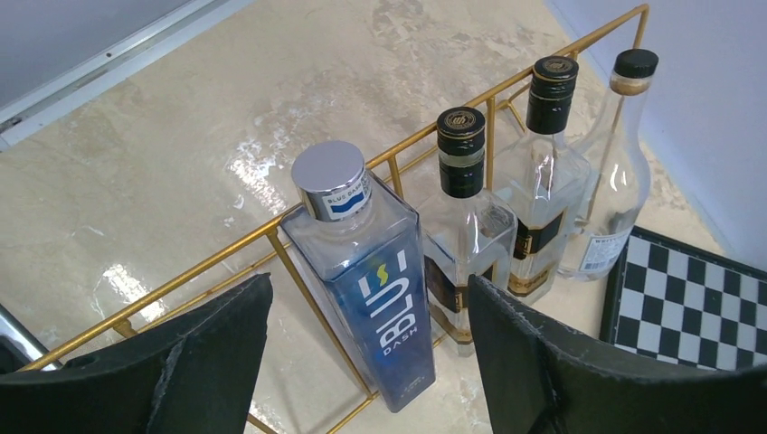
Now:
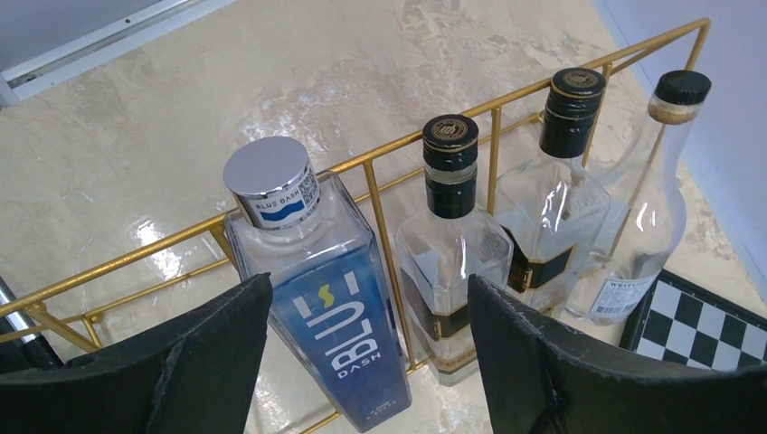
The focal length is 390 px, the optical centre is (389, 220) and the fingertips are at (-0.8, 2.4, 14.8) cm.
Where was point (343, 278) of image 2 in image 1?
[396, 256]
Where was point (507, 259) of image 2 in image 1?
[513, 228]
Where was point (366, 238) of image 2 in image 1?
[412, 219]
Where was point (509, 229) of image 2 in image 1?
[508, 202]
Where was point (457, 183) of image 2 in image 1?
[470, 165]
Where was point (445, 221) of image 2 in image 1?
[458, 201]
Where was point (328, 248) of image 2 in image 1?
[384, 231]
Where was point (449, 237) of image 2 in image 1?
[462, 215]
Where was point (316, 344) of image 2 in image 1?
[370, 322]
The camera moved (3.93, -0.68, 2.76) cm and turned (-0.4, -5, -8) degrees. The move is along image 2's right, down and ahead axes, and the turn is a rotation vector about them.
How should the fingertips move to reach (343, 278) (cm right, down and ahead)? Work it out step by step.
Same point in image 1: (396, 256)
Lens distortion: small
Corrected for the turn = (396, 256) rotated by (0.4, 5, 8) degrees = (425, 256)
Shift in x = 425 - 343 = 82 px
Pixels from centre = 425 - 389 = 36 px
Depth = (focal length * move right - pixels from centre * move ahead) / shift = (390 * 3.93 - 36 * 2.76) / 82 = (1532.7 - 99.36) / 82 = 1433.34 / 82 = 17.5 cm
Right of the camera = (x - centre x) * depth / focal length = (343 - 389) * 17.5 / 390 = -2.1 cm
Down from the camera = (y - centre y) * depth / focal length = (278 - 220) * 17.5 / 390 = 2.6 cm
From the fingertips = (right, down, depth) - fingertips = (-2.1, 2.6, 17.5) - (-0.8, 2.4, 14.8) = (-1.3, 0.2, 2.7) cm
Between the fingers? no
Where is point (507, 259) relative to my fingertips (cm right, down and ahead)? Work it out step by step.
Same point in image 1: (513, 228)
Lens distortion: small
Corrected for the turn = (513, 228) rotated by (0.4, 5, 8) degrees = (549, 246)
Shift in x = 549 - 507 = 42 px
Pixels from centre = 549 - 389 = 160 px
Depth = (focal length * move right - pixels from centre * move ahead) / shift = (390 * 3.93 - 160 * 2.76) / 42 = (1532.7 - 441.6) / 42 = 1091.1 / 42 = 26.0 cm
Right of the camera = (x - centre x) * depth / focal length = (507 - 389) * 26.0 / 390 = 7.9 cm
Down from the camera = (y - centre y) * depth / focal length = (259 - 220) * 26.0 / 390 = 2.6 cm
From the fingertips = (right, down, depth) - fingertips = (7.9, 2.6, 26.0) - (-0.8, 2.4, 14.8) = (8.7, 0.2, 11.2) cm
Between the fingers? no
